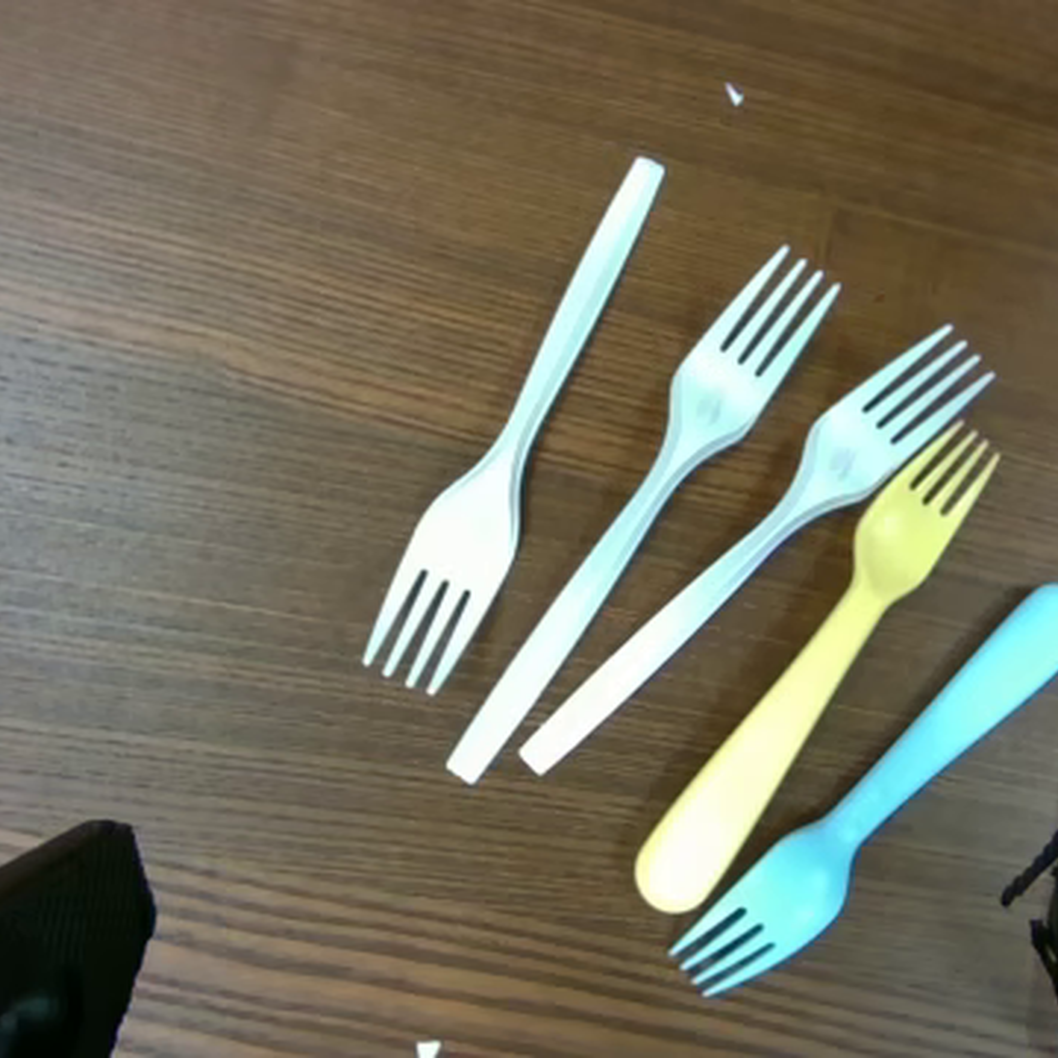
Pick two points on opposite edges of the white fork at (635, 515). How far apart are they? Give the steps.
True size ≈ 17.8 cm
Edges: (461, 778), (803, 264)
Size in the image = √((803 - 461)² + (778 - 264)²) = 617 px
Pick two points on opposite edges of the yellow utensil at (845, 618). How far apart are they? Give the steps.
True size ≈ 16.5 cm
Edges: (654, 907), (970, 432)
Size in the image = √((970 - 654)² + (907 - 432)²) = 571 px
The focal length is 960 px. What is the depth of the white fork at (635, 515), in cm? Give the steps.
Distance from the camera = focal length · true size / size in the image = 960 · 17.8 / 617 = 27.7 cm
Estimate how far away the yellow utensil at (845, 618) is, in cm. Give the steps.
Distance from the camera = focal length · true size / size in the image = 960 · 16.5 / 571 = 27.7 cm
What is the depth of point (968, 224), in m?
0.30
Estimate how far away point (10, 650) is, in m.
0.23
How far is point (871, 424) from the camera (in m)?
0.28
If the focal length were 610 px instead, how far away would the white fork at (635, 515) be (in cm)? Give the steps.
Distance from the camera = focal length · true size / size in the image = 610 · 17.8 / 617 = 17.6 cm
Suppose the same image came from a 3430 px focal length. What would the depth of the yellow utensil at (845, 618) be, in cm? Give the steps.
Distance from the camera = focal length · true size / size in the image = 3430 · 16.5 / 571 = 99.1 cm
